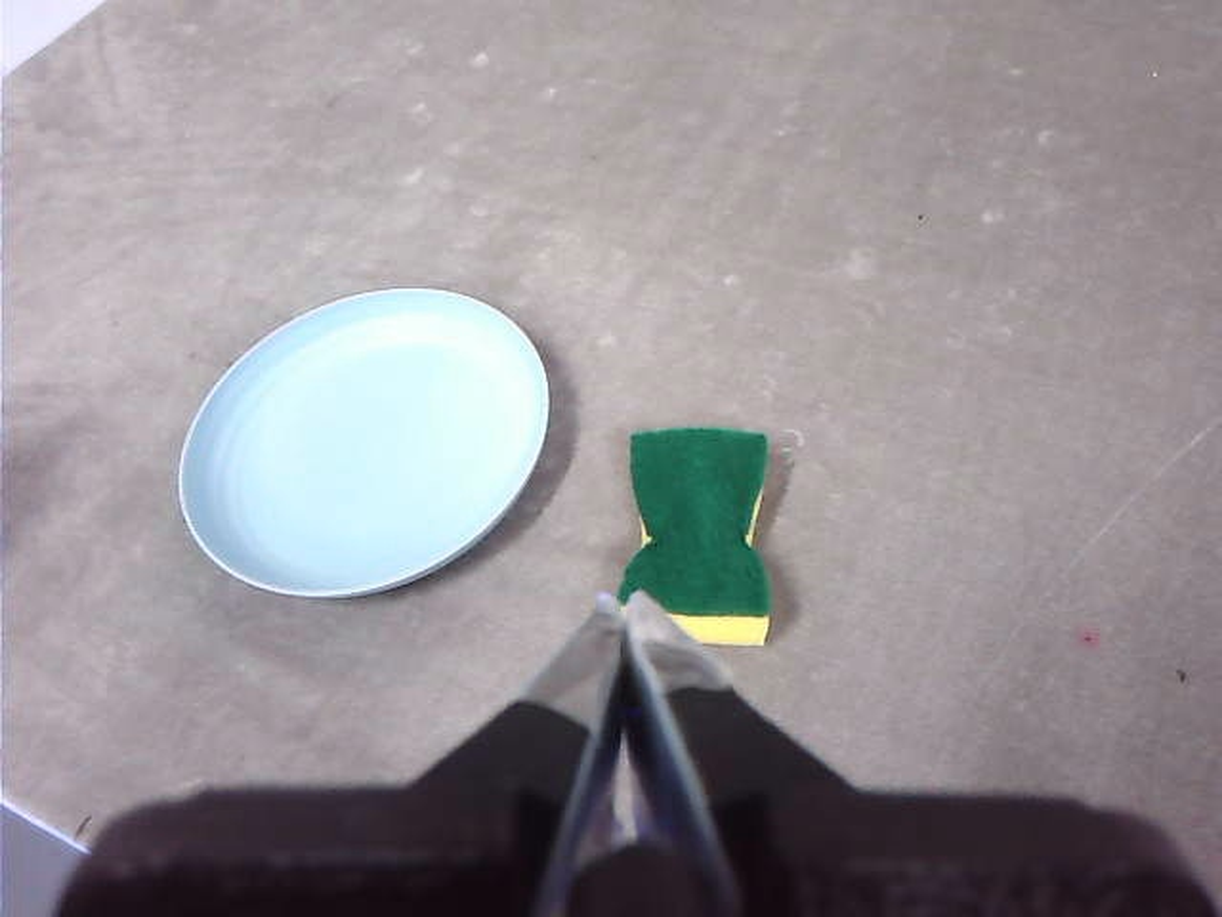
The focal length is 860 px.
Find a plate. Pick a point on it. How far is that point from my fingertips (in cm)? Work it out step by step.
Where the fingertips would meet: at (625, 622), depth ≈ 13.4 cm
Plate: at (367, 440), depth ≈ 48.2 cm
Forward = object depth - fingertip depth = 48.2 - 13.4 = 34.8 cm
Right of the fingertips ≈ -14.5 cm
Down from the fingertips ≈ -3.5 cm
Straight-line distance = √(forward² + right² + down²) = √(34.8² + (-14.5)² + (-3.5)²) = 37.9 cm
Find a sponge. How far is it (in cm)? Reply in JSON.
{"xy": [697, 478], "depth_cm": 40.5}
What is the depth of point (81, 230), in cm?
62.8
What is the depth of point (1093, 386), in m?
0.451
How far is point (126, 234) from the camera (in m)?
0.618
